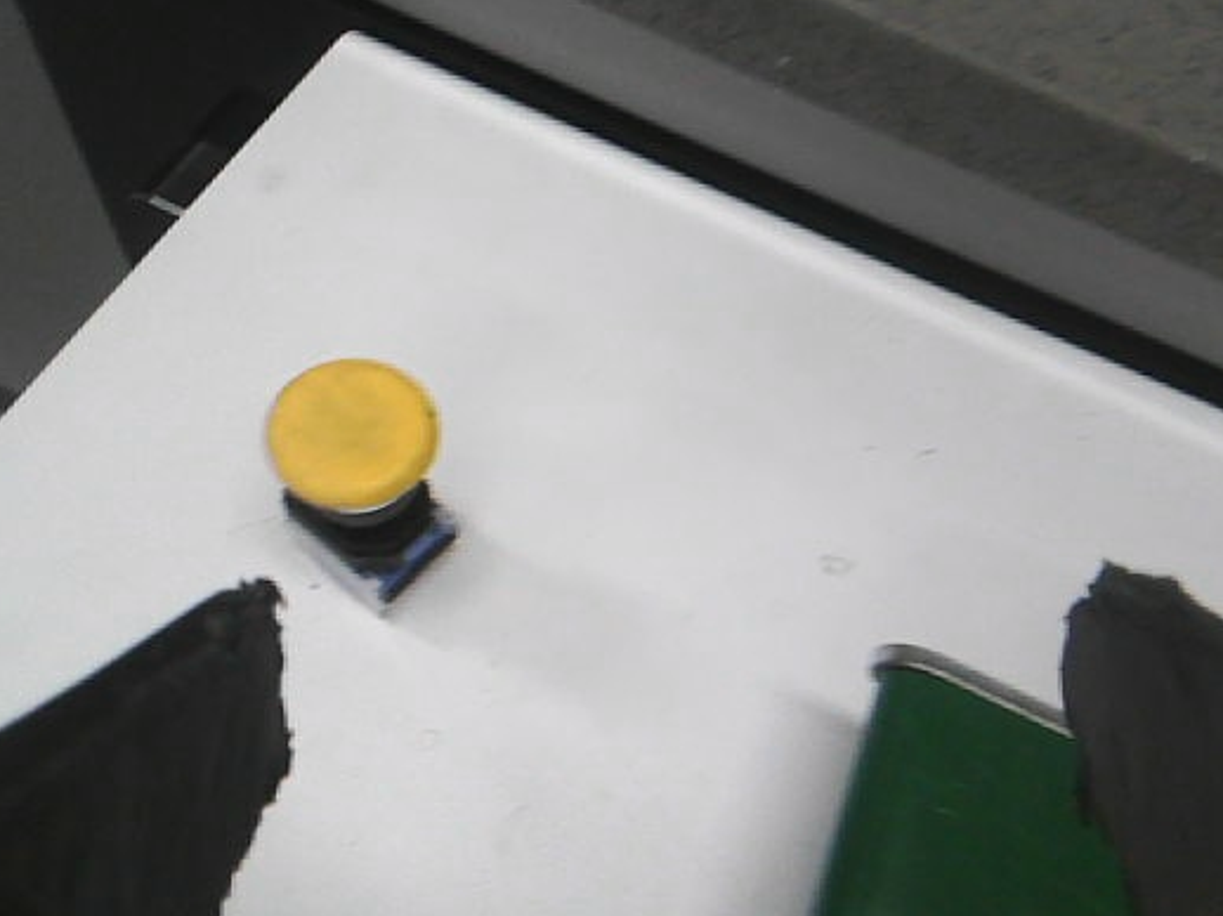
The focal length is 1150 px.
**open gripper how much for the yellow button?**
Roughly 1.4 inches.

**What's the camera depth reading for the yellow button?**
Roughly 10.3 inches.

